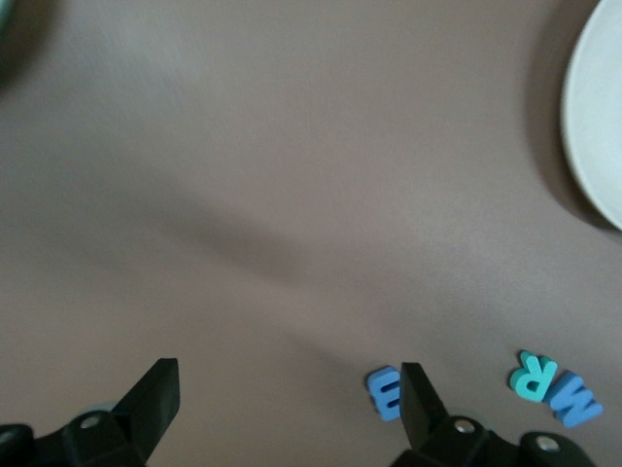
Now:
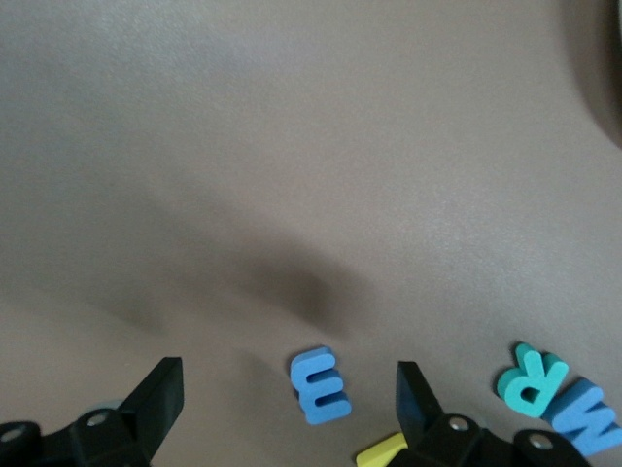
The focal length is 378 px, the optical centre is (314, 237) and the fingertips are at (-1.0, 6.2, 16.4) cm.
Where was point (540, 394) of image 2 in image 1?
[540, 385]
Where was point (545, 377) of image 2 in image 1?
[542, 373]
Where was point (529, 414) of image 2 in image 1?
[533, 400]
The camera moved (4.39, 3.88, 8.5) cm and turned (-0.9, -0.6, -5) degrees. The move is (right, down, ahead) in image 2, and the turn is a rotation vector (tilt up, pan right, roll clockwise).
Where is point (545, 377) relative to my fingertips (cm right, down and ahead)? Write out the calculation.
In image 1: (542, 373)
Lens distortion: small
Without the rotation = (542, 373) rotated by (0.9, 0.6, 5) degrees = (534, 387)
Parallax in x = 534 - 545 = -11 px
Pixels from centre = 534 - 314 = 220 px
Depth = (focal length * move right - pixels from centre * move ahead) / parallax = (378 * 4.39 - 220 * 8.5) / (-11) = (1659.42 - 1870) / (-11) = -210.58 / (-11) = 19.1 cm
Right of the camera = (x - centre x) * depth / focal length = (545 - 314) * 19.1 / 378 = 11.7 cm
Down from the camera = (y - centre y) * depth / focal length = (377 - 237) * 19.1 / 378 = 7.1 cm
Offset = (right, down, depth) - fingertips = (11.7, 7.1, 19.1) - (-1.0, 6.2, 16.4) = (12.7, 0.9, 2.7) cm
If I closed now, would that point be between the fingertips? no
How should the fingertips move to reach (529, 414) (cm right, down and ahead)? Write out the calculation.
In image 1: (533, 400)
Lens distortion: small
Without the rotation = (533, 400) rotated by (0.9, 0.6, 5) degrees = (522, 413)
Parallax in x = 522 - 529 = -7 px, too small to triangulate
Estimated depth ≈ 19.5 cm
Right of the camera ≈ 11.2 cm
Down from the camera ≈ 9.3 cm
Offset = (right, down, depth) - fingertips = (11.2, 9.3, 19.5) - (-1.0, 6.2, 16.4) = (12.2, 3.1, 3.1) cm
If I closed now, would that point be between the fingertips? no
